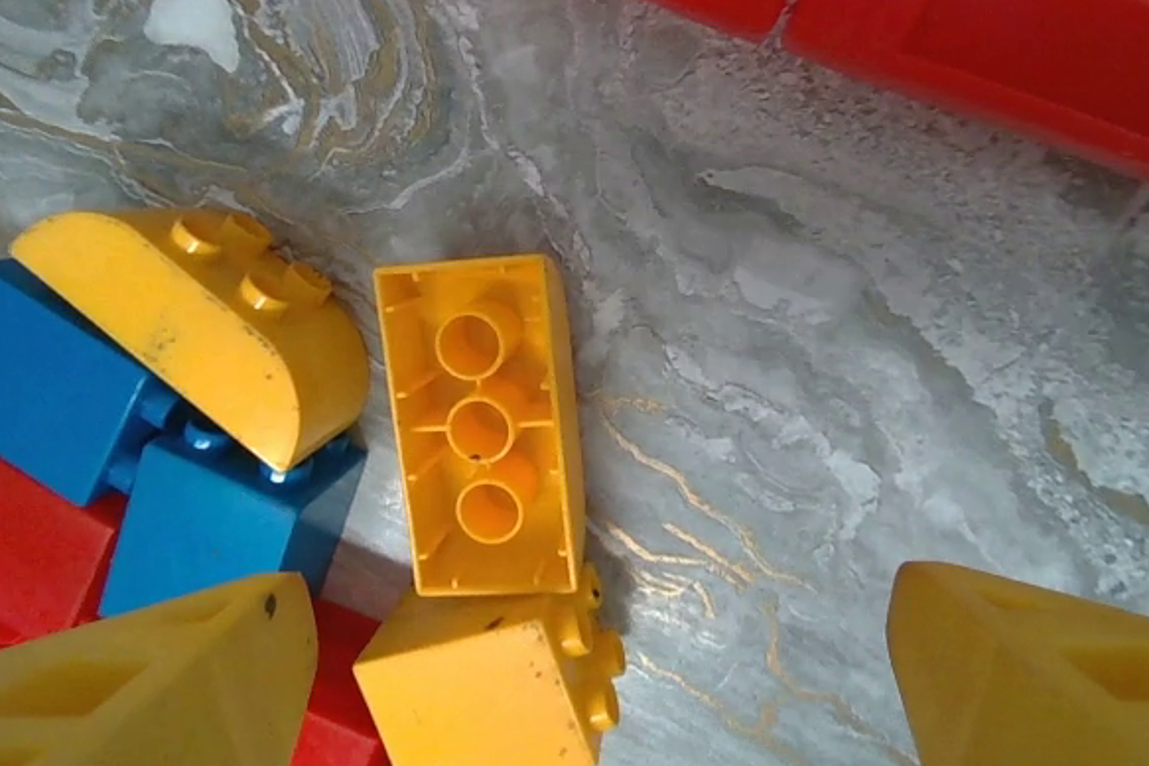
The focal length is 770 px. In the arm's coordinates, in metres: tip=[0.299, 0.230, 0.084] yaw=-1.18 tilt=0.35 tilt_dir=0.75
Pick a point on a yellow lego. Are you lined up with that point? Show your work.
Yellow lego: at (233, 323)
Spot straight below the gripper: (641, 444)
Error right in the image ≈ -0.069 m
Error up in the image ≈ 0.029 m
Image right, in the arm's axes = (cos(yaw), sin(yaw)) = (cos(-1.18), sin(-1.18)) = (0.381, -0.925)
Image up, in the arm's axes = (-sin(yaw), cos(yaw)) = (0.925, 0.381)
Move = error right * image right + error up * image up = -0.069 * (0.381, -0.925) + 0.029 * (0.925, 0.381) = (0.001, 0.075) m
Target = tip + move = (0.299, 0.230) + (0.001, 0.075) = (0.300, 0.305) m
Length of the move = sqrt(0.001^2 + 0.075^2) = 0.075 m
Lined up (within 0.02 m)? 0.075 >= 0.02, so no
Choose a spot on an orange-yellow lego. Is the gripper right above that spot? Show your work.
Orange-yellow lego: at (475, 331)
Spot straight below the gripper: (641, 444)
Error right in the image ≈ -0.030 m
Error up in the image ≈ 0.026 m
Image right, in the arm's axes = (cos(yaw), sin(yaw)) = (cos(-1.18), sin(-1.18)) = (0.381, -0.925)
Image up, in the arm's axes = (-sin(yaw), cos(yaw)) = (0.925, 0.381)
Move = error right * image right + error up * image up = -0.030 * (0.381, -0.925) + 0.026 * (0.925, 0.381) = (0.013, 0.038) m
Target = tip + move = (0.299, 0.230) + (0.013, 0.038) = (0.312, 0.268) m
Length of the move = sqrt(0.013^2 + 0.038^2) = 0.040 m
Lined up (within 0.02 m)? 0.040 >= 0.02, so no
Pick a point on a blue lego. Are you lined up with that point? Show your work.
Blue lego: at (60, 402)
Spot straight below the gripper: (641, 444)
Error right in the image ≈ -0.105 m
Error up in the image ≈ 0.015 m
Image right, in the arm's axes = (cos(yaw), sin(yaw)) = (cos(-1.18), sin(-1.18)) = (0.381, -0.925)
Image up, in the arm's axes = (-sin(yaw), cos(yaw)) = (0.925, 0.381)
Move = error right * image right + error up * image up = -0.105 * (0.381, -0.925) + 0.015 * (0.925, 0.381) = (-0.026, 0.103) m
Target = tip + move = (0.299, 0.230) + (-0.026, 0.103) = (0.273, 0.333) m
Length of the move = sqrt((-0.026)^2 + 0.103^2) = 0.106 m
Lined up (within 0.02 m)? 0.106 >= 0.02, so no
